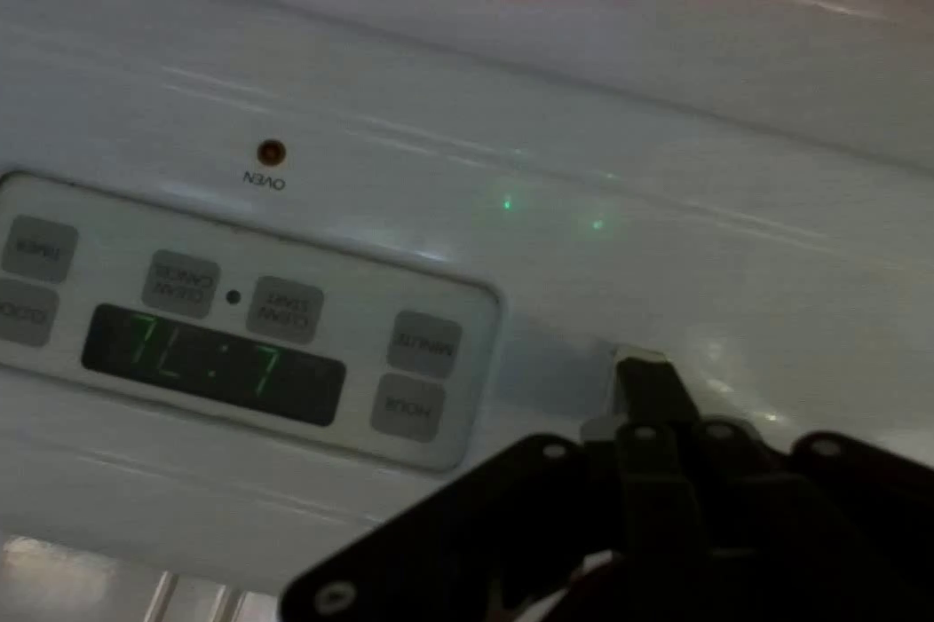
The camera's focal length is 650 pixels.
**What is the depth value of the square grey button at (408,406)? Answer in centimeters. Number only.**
18.0

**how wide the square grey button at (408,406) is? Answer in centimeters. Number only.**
1.9

